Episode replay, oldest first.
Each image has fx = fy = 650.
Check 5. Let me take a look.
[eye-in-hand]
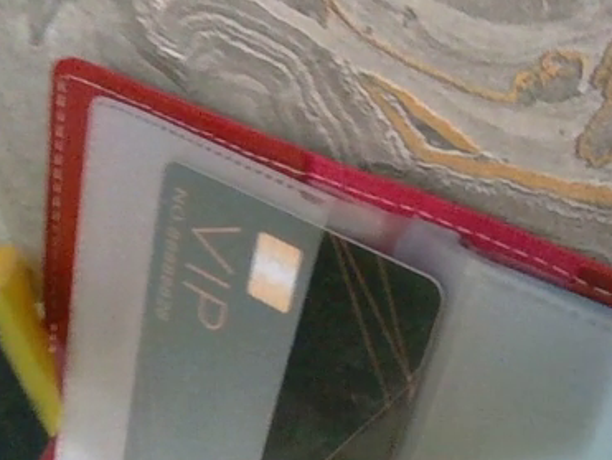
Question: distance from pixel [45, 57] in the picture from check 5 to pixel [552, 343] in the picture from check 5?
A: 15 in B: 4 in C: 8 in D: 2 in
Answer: B

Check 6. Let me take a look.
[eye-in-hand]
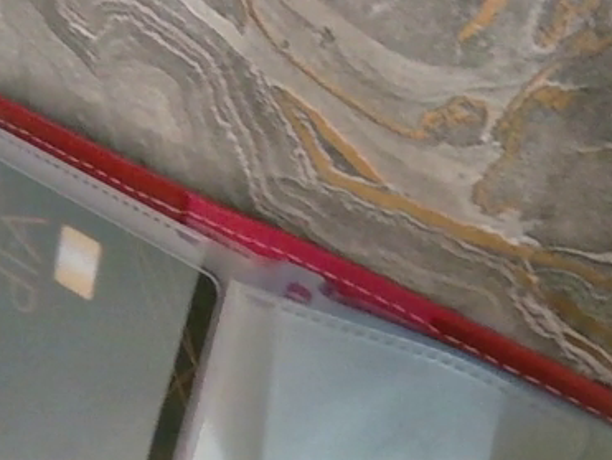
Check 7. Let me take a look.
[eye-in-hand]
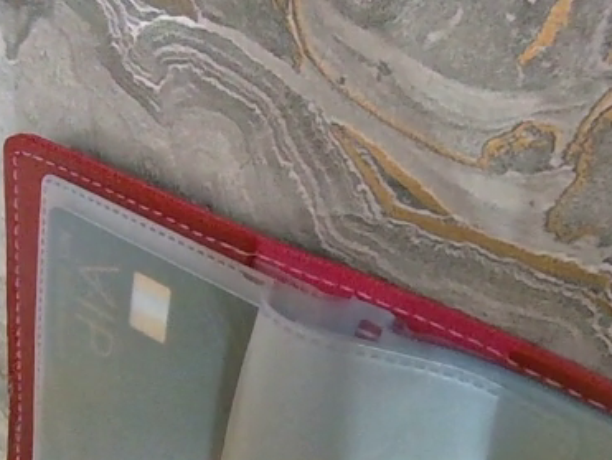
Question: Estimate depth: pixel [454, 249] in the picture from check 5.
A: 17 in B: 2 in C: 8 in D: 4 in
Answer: D

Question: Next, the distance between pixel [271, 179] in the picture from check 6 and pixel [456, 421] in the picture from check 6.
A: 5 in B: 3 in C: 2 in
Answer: C

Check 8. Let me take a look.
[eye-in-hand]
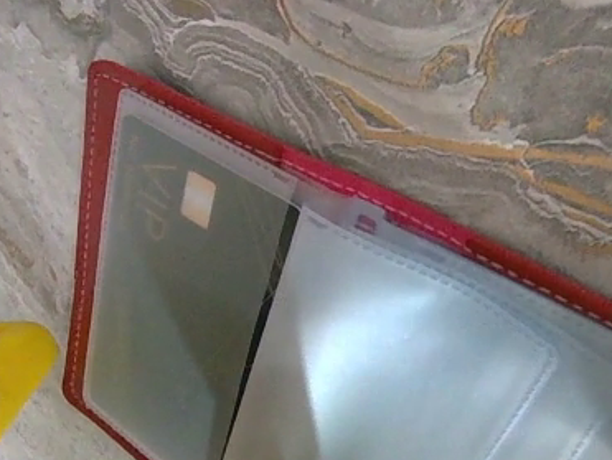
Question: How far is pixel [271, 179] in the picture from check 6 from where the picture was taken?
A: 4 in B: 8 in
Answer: A

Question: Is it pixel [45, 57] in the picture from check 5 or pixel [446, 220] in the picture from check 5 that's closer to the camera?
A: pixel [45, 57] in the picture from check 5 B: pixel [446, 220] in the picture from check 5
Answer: B

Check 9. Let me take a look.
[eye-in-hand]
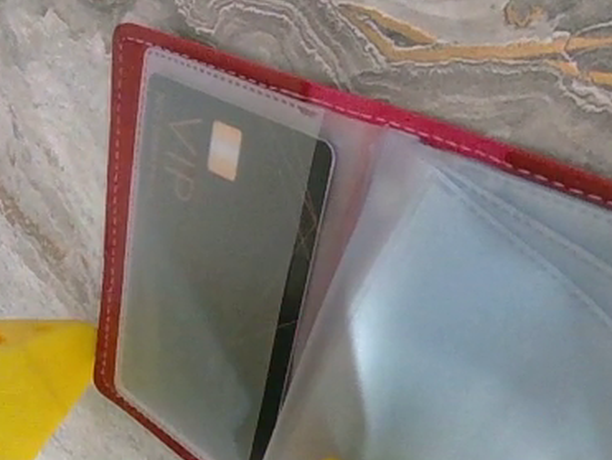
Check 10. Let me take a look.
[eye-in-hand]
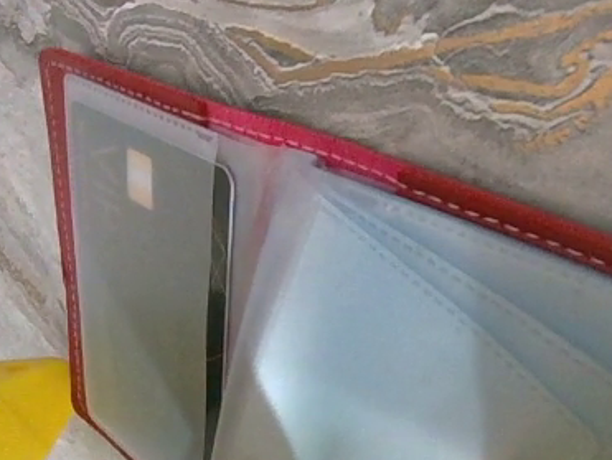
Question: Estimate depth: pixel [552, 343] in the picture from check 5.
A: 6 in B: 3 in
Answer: B

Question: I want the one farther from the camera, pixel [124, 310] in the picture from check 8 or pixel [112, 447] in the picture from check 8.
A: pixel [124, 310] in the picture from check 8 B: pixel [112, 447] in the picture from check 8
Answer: B

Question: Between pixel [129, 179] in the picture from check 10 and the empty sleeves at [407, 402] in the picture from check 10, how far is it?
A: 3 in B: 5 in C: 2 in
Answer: A

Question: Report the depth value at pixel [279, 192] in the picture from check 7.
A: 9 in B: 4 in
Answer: B

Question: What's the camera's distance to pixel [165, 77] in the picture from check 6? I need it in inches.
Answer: 4 in

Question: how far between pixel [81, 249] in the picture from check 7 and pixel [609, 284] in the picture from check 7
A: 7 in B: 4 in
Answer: B

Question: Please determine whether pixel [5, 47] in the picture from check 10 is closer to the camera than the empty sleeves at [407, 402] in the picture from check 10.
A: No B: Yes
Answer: A

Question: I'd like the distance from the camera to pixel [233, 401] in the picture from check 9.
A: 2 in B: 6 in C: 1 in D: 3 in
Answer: B

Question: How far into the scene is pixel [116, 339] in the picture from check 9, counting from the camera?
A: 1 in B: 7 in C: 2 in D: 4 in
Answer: B

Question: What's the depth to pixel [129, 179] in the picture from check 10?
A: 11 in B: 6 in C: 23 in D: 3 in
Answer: B

